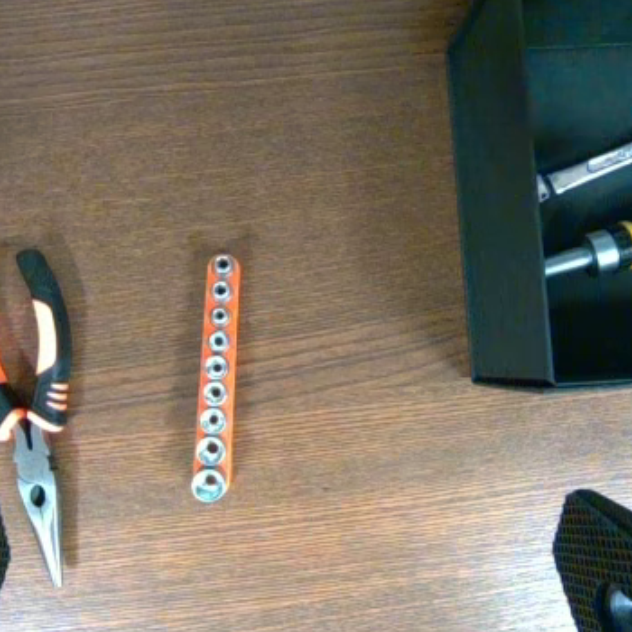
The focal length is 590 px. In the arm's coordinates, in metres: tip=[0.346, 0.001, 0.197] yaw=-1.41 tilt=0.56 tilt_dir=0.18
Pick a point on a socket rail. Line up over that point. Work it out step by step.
Socket rail: pixel (217, 381)
Spot straight below the gripper: (286, 422)
Offset right in the image ≈ -0.034 m
Offset up in the image ≈ 0.022 m
Image right, in the arm's axes = (cos(yaw), sin(yaw)) = (cos(-1.41), sin(-1.41)) = (0.160, -0.987)
Image up, in the arm's axes = (-sin(yaw), cos(yaw)) = (0.987, 0.160)
Move = offset right · image right + offset up · image up = -0.034 · (0.160, -0.987) + 0.022 · (0.987, 0.160) = (0.016, 0.037) m
Target = tip + move = (0.346, 0.001) + (0.016, 0.037) = (0.362, 0.038) m
Length of the move = √(0.016² + 0.037²) = 0.040 m
Lined up before moving (within 0.02 m)? 0.040 ≥ 0.02, so no
